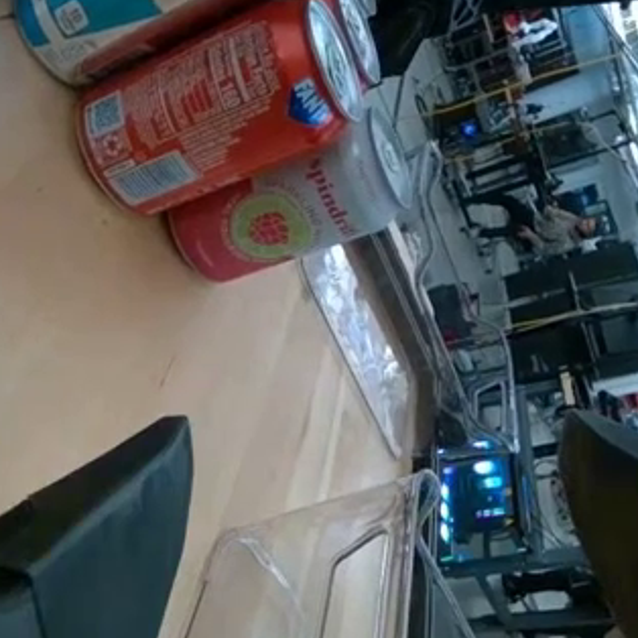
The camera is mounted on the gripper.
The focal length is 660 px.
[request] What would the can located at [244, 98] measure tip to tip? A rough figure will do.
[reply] 5 inches.
